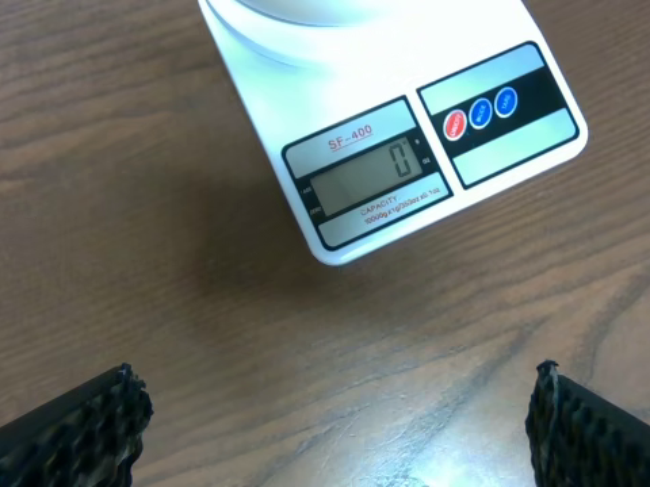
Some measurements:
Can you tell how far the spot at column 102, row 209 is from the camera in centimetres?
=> 23.1
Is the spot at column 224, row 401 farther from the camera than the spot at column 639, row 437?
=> yes
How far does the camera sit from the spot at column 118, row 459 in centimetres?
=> 9.4
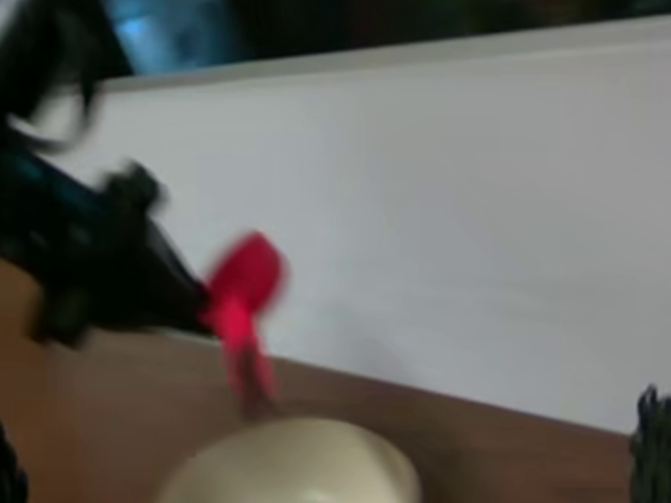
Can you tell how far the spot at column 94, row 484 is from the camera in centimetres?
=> 59.3
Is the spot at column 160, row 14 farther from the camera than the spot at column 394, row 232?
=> yes
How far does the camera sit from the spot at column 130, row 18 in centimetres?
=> 100.4
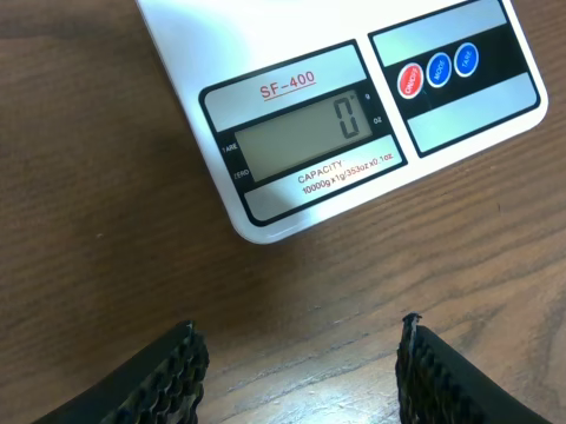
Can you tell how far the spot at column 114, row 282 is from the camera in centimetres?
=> 14.8
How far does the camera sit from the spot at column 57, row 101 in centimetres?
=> 15.8
